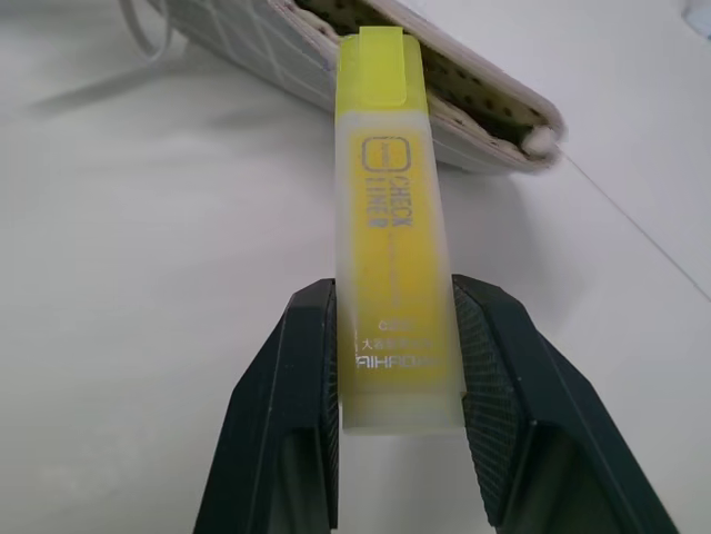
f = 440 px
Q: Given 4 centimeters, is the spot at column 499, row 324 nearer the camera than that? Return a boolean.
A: false
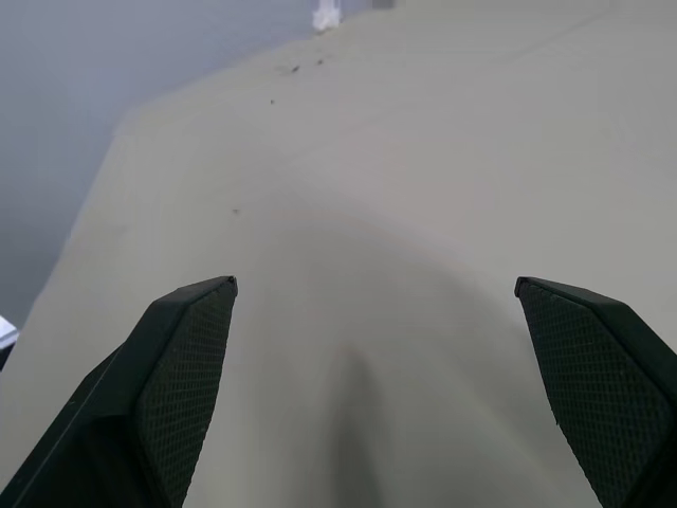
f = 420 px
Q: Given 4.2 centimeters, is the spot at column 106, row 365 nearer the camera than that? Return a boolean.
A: false
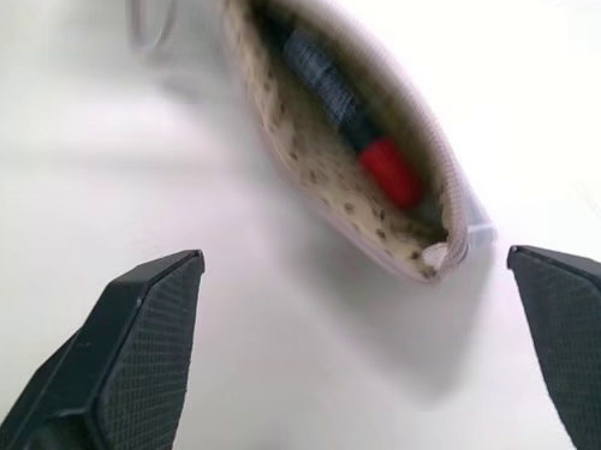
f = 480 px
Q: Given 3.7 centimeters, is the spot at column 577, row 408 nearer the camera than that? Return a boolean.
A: false
